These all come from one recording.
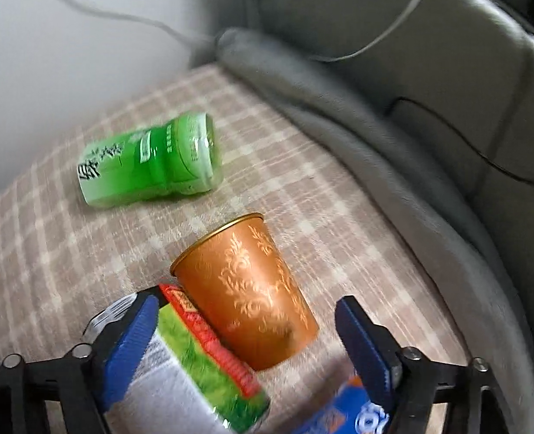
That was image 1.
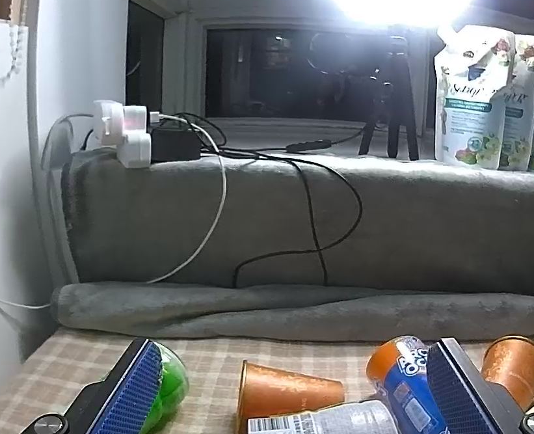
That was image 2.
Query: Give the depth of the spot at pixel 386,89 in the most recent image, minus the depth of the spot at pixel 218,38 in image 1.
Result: 20.0 cm
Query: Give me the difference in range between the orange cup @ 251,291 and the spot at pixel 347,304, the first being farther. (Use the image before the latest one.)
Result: 3.9 cm
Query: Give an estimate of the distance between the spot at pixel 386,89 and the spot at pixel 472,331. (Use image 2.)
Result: 32.6 cm
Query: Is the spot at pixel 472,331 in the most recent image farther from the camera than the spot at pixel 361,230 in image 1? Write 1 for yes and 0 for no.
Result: 1
